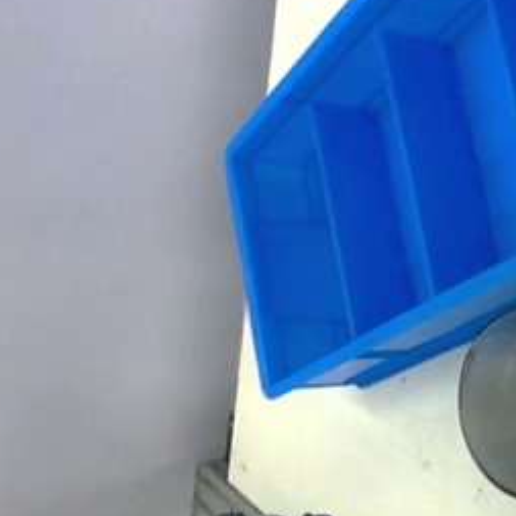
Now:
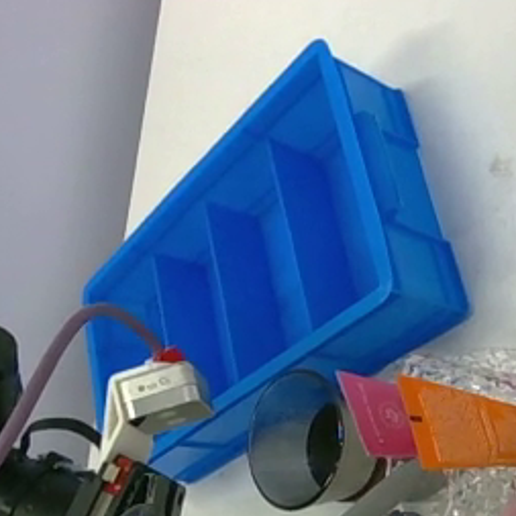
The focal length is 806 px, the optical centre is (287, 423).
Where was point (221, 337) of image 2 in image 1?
[400, 208]
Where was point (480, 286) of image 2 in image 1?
out of view
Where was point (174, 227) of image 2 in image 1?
[338, 66]
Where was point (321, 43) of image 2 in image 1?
out of view
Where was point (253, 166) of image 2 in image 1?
out of view
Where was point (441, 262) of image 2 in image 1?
out of view
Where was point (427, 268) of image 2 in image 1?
out of view
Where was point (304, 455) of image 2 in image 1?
out of view
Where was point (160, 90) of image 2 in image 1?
out of view
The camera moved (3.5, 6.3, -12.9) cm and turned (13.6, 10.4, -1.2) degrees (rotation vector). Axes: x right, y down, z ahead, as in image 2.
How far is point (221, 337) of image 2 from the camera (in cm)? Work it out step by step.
In image 1: (400, 208)
Lens distortion: small
Without the rotation = (400, 208) rotated by (-13.6, -10.4, 1.2) degrees = (253, 406)
Shift in y = 406 - 337 = 69 px
Pixels from centre = 406 - 423 = -17 px
Depth = (focal length * move down - pixels from centre * move ahead) / shift = (806 * 6.3 - (-17) * (-12.9)) / 69 = (5077.8 - 219.3) / 69 = 4858.5 / 69 = 70.4 cm
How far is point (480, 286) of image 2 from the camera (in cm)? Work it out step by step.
In image 1: out of view, so can't triangulate
Depth by eye ~ 51.2 cm
